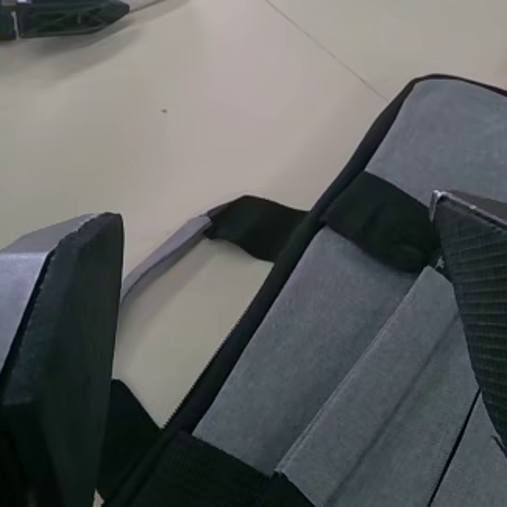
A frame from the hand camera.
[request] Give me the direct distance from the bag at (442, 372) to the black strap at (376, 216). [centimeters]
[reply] 6.8
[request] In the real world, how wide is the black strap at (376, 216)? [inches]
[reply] 1.8
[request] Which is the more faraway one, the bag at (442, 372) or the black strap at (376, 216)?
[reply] black strap
